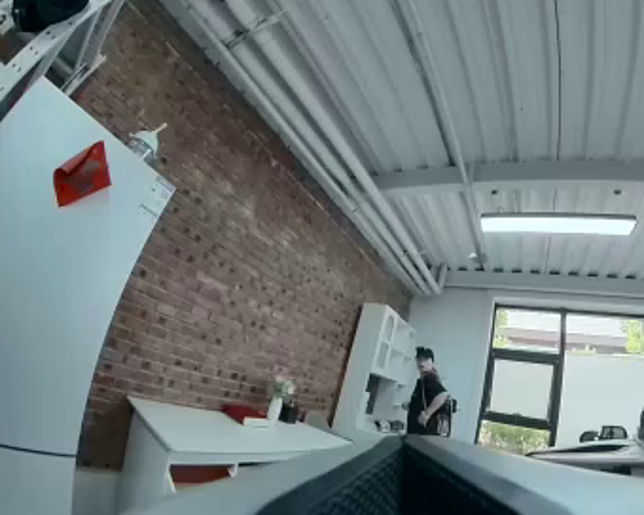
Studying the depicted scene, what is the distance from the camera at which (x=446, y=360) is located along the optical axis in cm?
311.8

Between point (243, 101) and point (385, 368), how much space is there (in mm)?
2466

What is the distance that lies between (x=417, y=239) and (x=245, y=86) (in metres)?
2.287

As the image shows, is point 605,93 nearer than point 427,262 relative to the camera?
Yes

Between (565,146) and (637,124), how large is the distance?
0.512 meters

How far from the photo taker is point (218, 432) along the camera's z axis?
119.3cm

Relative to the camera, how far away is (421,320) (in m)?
3.580

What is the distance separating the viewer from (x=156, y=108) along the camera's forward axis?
4.623ft

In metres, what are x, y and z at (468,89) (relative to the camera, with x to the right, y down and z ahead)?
(0.854, -1.096, 1.548)

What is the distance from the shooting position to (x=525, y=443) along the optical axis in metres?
2.275

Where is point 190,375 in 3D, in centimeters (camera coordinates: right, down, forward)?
(-75.5, 62.7, 150.5)

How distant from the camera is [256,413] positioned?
63.70 inches

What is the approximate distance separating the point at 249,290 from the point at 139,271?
670 mm

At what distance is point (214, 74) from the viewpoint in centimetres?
165.6

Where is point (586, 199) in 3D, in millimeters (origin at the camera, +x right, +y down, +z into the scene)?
(2085, -566, 1709)

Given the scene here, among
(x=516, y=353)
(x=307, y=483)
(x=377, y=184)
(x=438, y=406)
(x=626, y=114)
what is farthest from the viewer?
(x=516, y=353)

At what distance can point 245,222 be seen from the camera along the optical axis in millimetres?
1851

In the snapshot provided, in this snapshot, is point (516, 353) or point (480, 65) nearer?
point (480, 65)

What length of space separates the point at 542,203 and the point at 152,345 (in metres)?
2.934

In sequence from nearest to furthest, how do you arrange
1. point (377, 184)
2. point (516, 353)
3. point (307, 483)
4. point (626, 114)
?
1. point (307, 483)
2. point (626, 114)
3. point (377, 184)
4. point (516, 353)

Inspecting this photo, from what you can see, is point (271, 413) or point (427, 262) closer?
point (271, 413)

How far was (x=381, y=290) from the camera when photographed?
316.4 centimetres

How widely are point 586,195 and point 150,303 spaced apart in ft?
9.961
